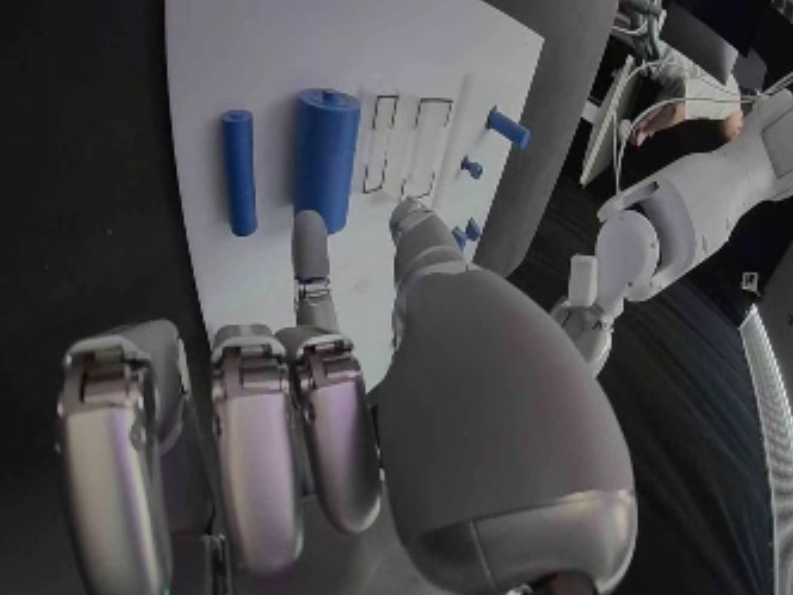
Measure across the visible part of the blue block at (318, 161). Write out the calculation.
Physical size ≈ 3.0 cm
Opposite edges: (294, 161), (352, 161)
Apparent size = 352 − 294 = 58 px
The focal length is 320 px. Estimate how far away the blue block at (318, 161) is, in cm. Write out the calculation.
Distance = focal length × physical size / apparent size = 320 × 3.0 / 58 = 16.6 cm
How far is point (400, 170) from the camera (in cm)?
22.7
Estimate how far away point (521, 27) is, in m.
0.275
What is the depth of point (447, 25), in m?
0.203
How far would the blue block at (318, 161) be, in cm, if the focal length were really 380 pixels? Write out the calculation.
Distance = focal length × physical size / apparent size = 380 × 3.0 / 58 = 19.7 cm
